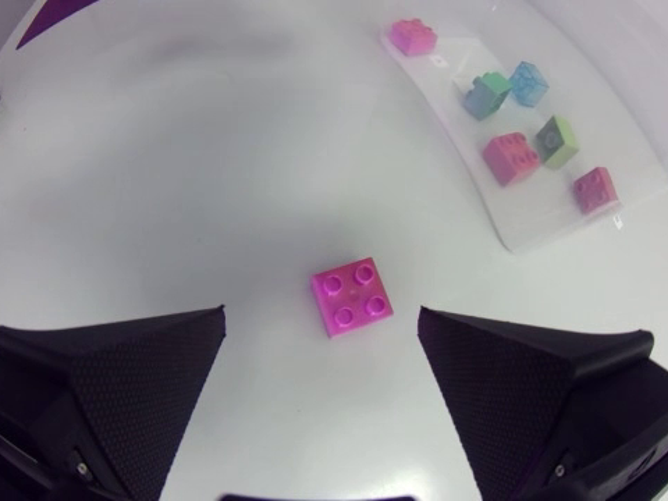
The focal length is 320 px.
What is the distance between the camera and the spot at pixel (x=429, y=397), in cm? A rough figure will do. 16 cm, roughly.
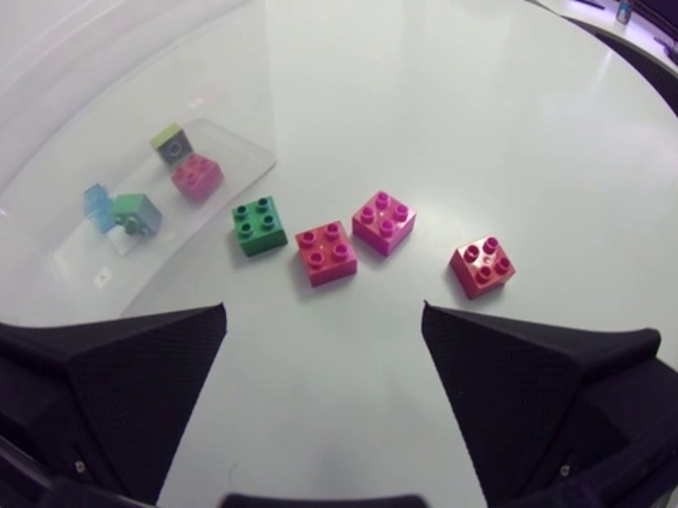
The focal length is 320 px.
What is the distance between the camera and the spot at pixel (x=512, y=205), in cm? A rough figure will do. 23 cm, roughly.
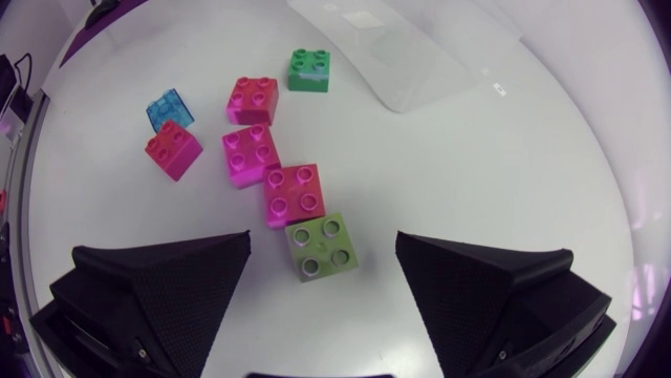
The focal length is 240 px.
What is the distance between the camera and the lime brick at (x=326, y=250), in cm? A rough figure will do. 12 cm, roughly.
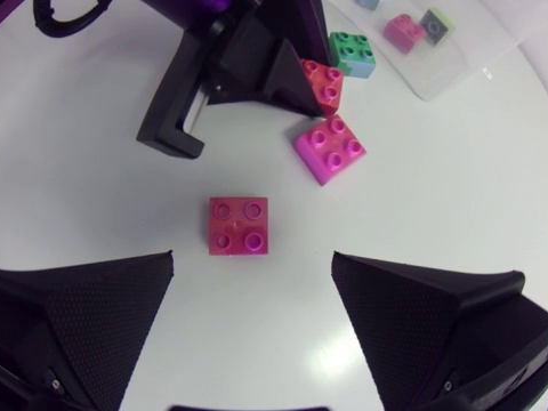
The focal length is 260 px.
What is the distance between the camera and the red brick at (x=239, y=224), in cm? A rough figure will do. 14 cm, roughly.
